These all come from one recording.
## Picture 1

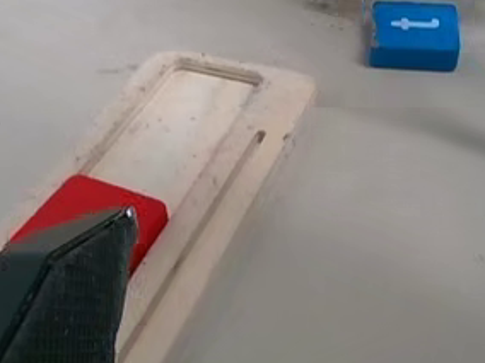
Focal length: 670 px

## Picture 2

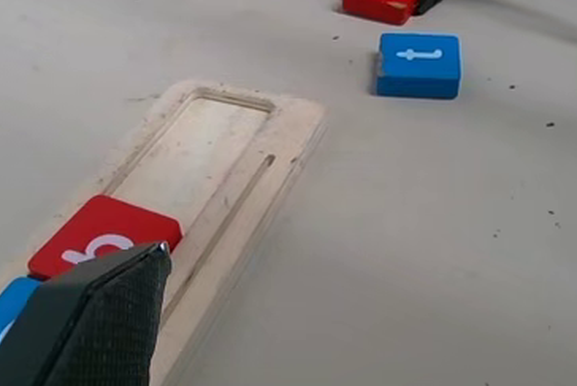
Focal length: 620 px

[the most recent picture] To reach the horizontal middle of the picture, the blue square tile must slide left.
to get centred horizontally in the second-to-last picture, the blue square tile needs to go left.
